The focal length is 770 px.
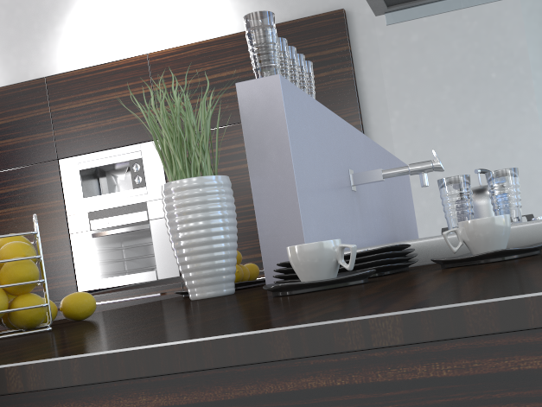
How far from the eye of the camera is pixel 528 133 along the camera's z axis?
4.72m

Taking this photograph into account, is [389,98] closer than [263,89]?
No

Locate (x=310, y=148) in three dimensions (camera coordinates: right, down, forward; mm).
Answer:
(94, -129, 1810)

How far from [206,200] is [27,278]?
1.72ft

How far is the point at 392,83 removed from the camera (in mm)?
4992

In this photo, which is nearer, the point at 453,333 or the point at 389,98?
the point at 453,333

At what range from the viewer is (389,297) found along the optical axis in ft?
2.07

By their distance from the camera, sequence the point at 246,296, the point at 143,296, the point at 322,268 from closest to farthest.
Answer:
the point at 322,268 → the point at 246,296 → the point at 143,296

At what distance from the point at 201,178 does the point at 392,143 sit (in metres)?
3.55

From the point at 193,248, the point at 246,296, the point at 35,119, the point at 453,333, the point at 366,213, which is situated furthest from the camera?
the point at 35,119

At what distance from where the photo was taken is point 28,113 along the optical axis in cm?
570

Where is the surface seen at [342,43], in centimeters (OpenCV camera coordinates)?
(47, -104, 504)

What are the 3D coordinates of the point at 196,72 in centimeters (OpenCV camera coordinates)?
(-50, -89, 533)

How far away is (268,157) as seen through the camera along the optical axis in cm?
165

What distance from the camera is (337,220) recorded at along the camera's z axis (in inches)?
77.3

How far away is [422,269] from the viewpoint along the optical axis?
1289 mm

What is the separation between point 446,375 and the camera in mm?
466

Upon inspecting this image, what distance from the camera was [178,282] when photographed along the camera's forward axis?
5.34m

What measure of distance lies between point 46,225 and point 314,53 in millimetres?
2275

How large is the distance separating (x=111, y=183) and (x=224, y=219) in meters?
4.35

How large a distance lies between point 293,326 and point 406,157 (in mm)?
4551

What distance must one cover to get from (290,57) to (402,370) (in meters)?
1.47

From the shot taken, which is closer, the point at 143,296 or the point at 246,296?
the point at 246,296
